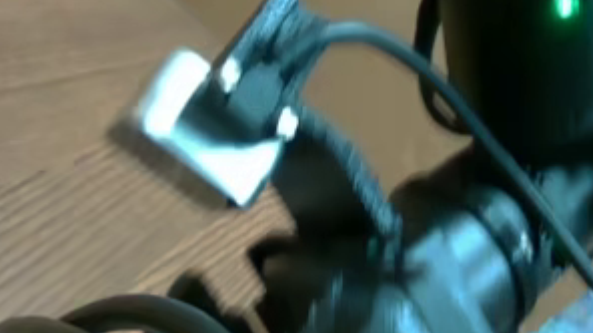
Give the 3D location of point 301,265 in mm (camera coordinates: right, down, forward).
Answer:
(2, 27, 178)

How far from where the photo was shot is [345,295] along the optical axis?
5.60 inches

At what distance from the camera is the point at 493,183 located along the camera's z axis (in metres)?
0.200

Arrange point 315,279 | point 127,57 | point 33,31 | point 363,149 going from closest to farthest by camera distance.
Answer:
point 315,279 → point 33,31 → point 127,57 → point 363,149

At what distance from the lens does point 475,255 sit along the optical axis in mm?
186

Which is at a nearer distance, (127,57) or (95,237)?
(95,237)

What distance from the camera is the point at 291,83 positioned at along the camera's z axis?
0.175 meters

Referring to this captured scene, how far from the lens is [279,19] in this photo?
17.4 cm

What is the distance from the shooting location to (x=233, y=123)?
16.5 cm

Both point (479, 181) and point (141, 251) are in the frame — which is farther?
point (141, 251)

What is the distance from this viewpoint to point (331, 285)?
0.151 metres

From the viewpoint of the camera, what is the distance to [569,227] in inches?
7.94

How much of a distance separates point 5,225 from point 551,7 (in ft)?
1.374

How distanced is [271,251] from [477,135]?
78 mm

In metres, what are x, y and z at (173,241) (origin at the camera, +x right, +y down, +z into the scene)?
(-0.109, 0.068, 0.582)

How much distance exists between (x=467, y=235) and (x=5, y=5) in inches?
25.27

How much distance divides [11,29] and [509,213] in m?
0.606

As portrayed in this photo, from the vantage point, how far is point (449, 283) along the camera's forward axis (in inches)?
5.78

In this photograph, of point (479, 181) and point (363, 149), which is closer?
point (479, 181)

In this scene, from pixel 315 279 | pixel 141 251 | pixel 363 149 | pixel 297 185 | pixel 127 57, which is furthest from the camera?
pixel 363 149

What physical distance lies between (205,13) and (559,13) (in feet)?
2.876

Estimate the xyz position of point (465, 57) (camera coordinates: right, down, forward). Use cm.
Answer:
(5.0, -3.2, 19.4)

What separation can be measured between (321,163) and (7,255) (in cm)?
35.4
